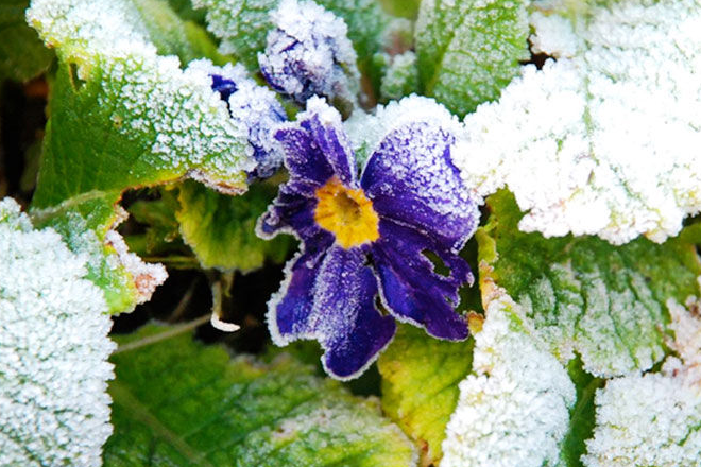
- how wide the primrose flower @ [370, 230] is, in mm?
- 34 mm.
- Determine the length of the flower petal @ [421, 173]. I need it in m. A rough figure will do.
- 0.02 m.
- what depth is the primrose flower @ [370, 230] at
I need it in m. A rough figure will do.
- 0.17 m.
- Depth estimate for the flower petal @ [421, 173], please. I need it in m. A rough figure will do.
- 0.16 m.
